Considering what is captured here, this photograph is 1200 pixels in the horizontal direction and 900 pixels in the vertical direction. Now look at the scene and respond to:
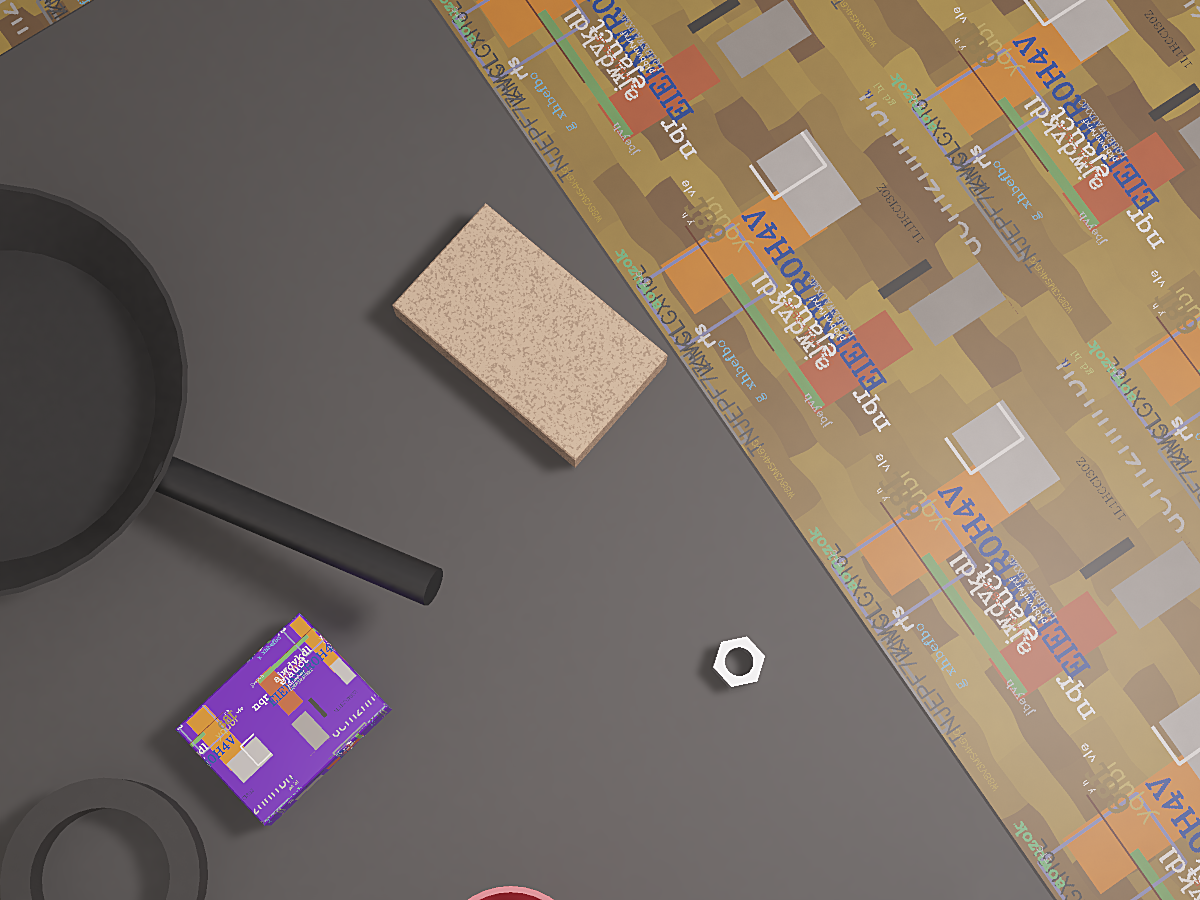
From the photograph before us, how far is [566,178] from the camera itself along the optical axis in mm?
1807

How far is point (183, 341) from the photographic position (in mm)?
1081

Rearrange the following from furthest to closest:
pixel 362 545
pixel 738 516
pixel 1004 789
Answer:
pixel 1004 789, pixel 738 516, pixel 362 545

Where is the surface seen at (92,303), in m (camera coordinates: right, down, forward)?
(-0.298, -0.086, 1.127)

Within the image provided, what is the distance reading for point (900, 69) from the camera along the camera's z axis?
6.011 ft

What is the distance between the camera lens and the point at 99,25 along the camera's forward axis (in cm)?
116.5

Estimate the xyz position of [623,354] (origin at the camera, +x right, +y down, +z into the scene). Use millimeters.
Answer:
(14, -55, 1103)

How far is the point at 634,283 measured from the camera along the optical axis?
1.788 metres

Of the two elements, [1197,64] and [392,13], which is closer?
[392,13]

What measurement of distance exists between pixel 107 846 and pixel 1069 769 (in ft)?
3.087

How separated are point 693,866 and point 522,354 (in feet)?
1.000

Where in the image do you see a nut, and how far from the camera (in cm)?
[749,650], 108.1 cm

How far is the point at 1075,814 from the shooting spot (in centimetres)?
169.7

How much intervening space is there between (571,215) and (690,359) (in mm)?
640

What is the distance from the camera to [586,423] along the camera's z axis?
109.5 centimetres

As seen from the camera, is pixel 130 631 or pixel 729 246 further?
pixel 729 246

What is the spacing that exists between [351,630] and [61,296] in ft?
0.862

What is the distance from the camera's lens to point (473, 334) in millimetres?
1104
